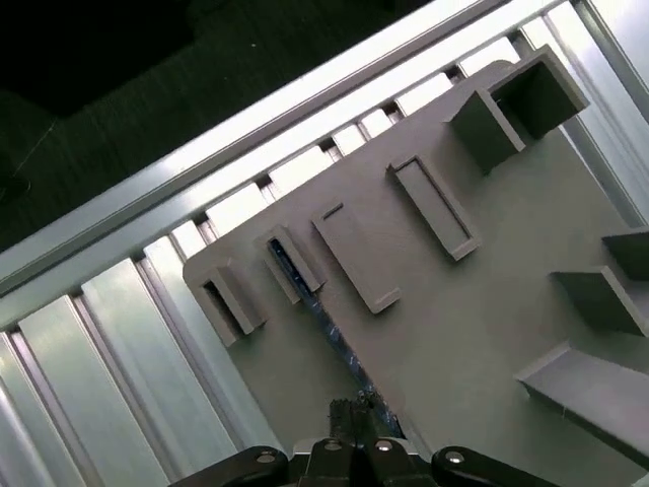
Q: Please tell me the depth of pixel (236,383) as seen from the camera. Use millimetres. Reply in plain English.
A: Depth: 210 mm.
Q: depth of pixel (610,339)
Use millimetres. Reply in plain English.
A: About 201 mm from the camera.
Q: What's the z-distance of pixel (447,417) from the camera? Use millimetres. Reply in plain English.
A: 202 mm or so.
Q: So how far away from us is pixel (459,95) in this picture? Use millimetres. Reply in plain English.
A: It's about 209 mm away.
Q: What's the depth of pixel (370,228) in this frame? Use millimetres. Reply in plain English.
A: I'd estimate 206 mm.
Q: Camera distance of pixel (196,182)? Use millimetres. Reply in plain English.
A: 217 mm, roughly.
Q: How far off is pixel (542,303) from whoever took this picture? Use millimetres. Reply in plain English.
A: Roughly 202 mm.
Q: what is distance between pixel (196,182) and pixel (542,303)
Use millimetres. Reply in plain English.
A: Approximately 191 mm.
